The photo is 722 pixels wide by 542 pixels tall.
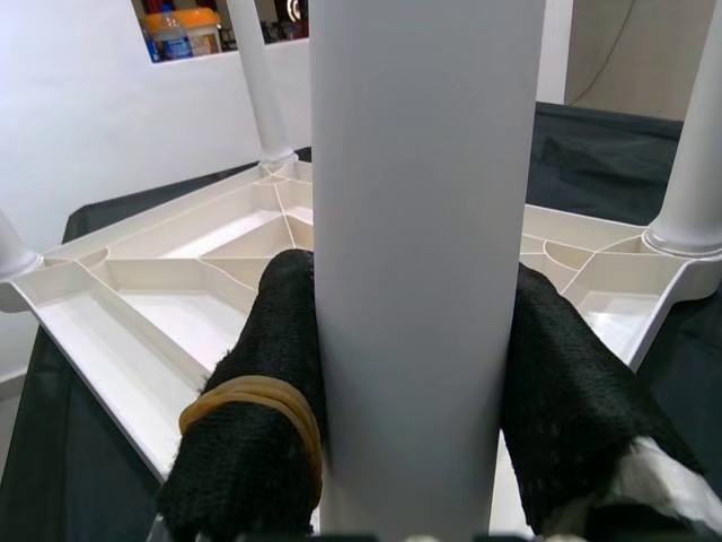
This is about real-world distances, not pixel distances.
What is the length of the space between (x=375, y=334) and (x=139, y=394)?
274 mm

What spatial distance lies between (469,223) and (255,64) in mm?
545

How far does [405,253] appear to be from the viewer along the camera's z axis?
0.205 feet

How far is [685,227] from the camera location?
32.2cm

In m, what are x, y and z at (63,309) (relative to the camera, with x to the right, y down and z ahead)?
(-0.252, 0.038, 0.386)

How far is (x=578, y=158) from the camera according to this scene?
0.58 meters

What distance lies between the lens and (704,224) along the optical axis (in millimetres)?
315

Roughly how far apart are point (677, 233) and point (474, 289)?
1.115ft

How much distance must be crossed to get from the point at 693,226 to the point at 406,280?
13.58 inches

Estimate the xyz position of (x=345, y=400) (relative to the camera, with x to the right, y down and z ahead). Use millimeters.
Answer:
(-2, 22, 72)

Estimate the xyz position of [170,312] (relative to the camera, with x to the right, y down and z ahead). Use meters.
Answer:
(-0.156, 0.039, 0.374)

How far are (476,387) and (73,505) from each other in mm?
287

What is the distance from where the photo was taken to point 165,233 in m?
0.48

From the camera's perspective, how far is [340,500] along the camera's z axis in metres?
0.08

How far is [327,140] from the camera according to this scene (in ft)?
0.21

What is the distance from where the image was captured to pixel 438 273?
6.3cm

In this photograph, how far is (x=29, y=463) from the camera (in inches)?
11.15

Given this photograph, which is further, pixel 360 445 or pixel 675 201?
pixel 675 201

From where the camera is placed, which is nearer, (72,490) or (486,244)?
(486,244)

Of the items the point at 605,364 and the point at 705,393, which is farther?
the point at 705,393
